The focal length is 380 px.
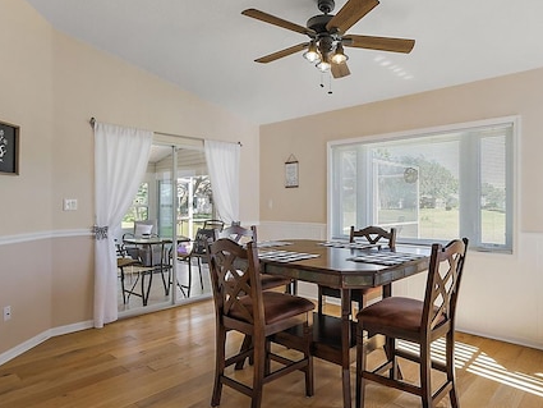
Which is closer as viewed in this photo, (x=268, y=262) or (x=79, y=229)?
(x=268, y=262)

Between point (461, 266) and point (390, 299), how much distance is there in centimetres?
50

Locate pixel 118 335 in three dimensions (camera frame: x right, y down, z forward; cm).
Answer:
(-136, 119, 366)

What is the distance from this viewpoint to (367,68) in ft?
11.1

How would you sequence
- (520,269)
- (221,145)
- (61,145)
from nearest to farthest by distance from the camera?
1. (520,269)
2. (61,145)
3. (221,145)

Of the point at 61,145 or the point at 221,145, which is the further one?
the point at 221,145

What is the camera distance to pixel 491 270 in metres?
3.12

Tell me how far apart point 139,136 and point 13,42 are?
4.20 ft

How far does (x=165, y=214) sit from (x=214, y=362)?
6.76 ft

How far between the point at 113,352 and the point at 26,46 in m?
2.59

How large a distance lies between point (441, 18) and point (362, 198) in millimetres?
2166

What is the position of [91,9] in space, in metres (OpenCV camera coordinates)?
(-1.40, -1.54, 3.19)

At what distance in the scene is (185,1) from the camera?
283 cm

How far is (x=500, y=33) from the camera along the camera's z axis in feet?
8.31

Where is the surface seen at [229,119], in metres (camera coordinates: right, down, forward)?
(-0.52, -1.10, 5.01)

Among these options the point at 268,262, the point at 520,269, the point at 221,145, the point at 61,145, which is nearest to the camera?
the point at 268,262

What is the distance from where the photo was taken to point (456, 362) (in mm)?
2719

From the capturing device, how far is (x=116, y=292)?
415 cm

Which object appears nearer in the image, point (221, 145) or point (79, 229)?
point (79, 229)

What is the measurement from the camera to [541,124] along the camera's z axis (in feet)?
9.19

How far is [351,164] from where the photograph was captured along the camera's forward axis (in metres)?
4.36

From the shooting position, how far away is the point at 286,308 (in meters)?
2.29

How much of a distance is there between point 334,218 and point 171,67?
2403 mm
